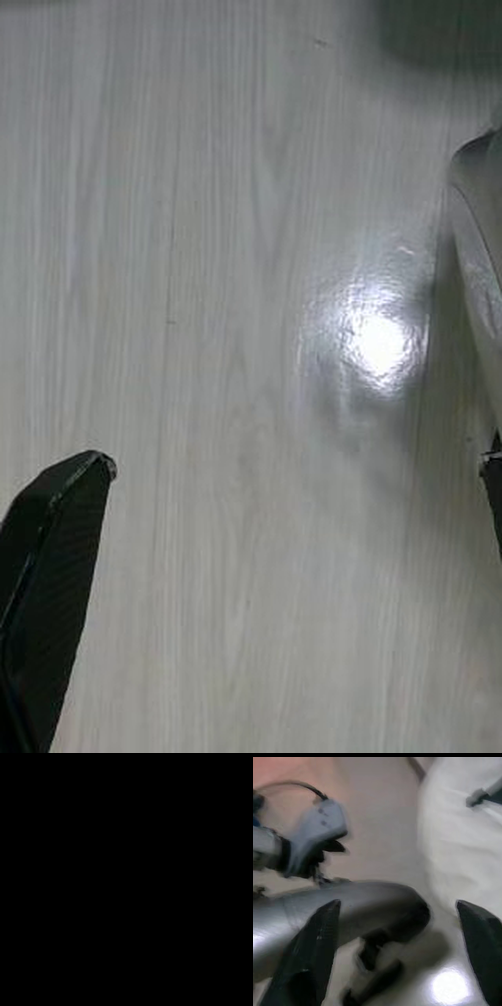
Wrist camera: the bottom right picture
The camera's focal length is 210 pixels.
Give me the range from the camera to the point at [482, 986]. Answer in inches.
3.0in
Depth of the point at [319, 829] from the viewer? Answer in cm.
25.6cm
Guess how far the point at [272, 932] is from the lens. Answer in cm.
21.4cm
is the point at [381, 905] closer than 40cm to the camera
Yes
